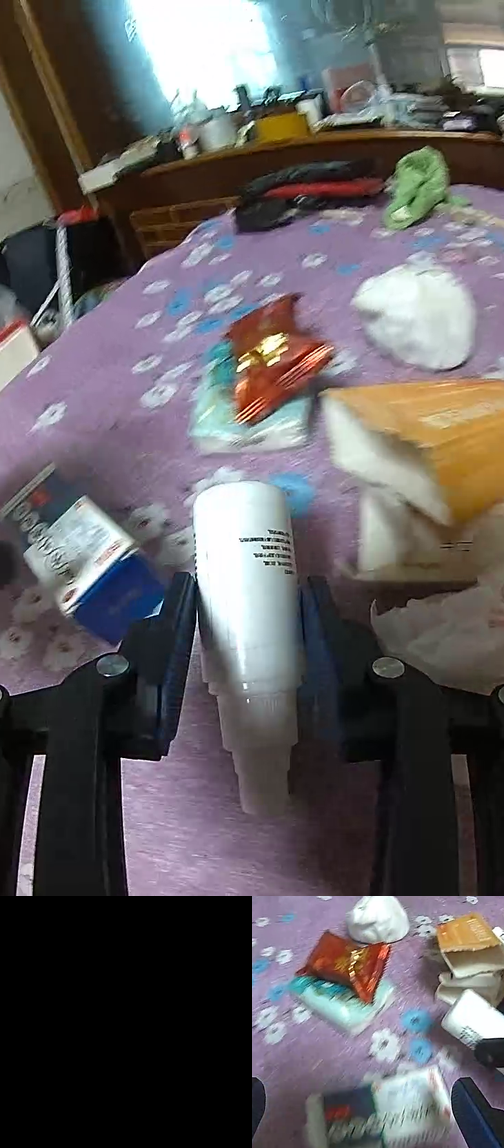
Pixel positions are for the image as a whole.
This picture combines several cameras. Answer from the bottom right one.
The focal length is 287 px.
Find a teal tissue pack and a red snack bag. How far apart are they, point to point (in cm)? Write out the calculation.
Teal tissue pack: at (347, 1011), depth ≈ 21.6 cm
Red snack bag: at (349, 967), depth ≈ 21.9 cm
Offset in the image plane ≈ 3.4 cm
Depth offset = 21.9 - 21.6 = 0.3 cm
Total distance = √(offset in the image plane² + depth offset²) = √(3.4² + 0.3²) = 3.4 cm
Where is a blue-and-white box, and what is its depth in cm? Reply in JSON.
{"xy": [379, 1123], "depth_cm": 13.8}
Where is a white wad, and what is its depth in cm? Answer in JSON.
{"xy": [379, 918], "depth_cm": 26.9}
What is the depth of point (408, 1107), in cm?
14.2
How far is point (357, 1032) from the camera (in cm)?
21.8
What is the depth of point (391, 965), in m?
0.272
